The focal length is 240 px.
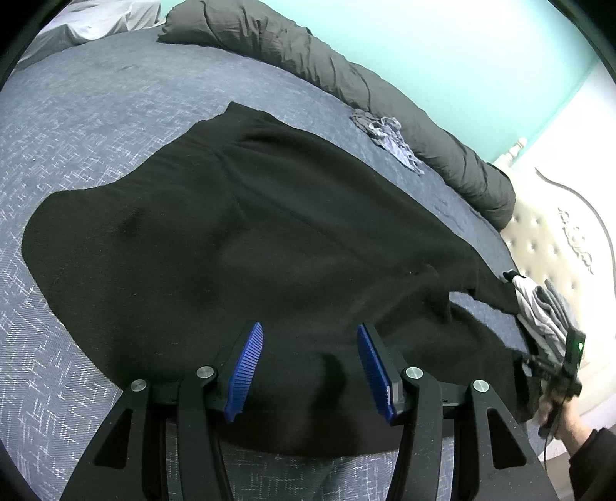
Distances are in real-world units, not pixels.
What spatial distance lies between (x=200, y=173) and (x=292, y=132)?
15.2cm

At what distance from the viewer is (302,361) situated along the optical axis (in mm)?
150

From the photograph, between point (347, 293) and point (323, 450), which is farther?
point (347, 293)

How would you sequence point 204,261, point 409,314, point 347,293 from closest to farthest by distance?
point 204,261, point 347,293, point 409,314

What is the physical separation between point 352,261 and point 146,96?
0.358m

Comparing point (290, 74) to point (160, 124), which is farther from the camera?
point (290, 74)

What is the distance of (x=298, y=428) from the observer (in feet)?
0.399

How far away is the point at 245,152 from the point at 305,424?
248 millimetres

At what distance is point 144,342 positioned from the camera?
0.341 ft

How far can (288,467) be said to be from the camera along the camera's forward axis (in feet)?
0.356

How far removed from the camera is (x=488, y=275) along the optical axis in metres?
0.493

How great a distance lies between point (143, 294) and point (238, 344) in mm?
74

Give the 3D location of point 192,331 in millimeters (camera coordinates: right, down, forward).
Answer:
(-69, 40, 126)

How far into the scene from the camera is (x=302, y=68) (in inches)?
22.79

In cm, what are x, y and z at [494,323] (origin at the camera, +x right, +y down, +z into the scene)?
(43.5, 14.0, 41.9)

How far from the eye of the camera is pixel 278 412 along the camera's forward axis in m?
0.122

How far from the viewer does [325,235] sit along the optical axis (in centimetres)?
22.9

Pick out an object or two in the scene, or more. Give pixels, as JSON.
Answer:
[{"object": "blue-grey bedspread", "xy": [77, 126]}]
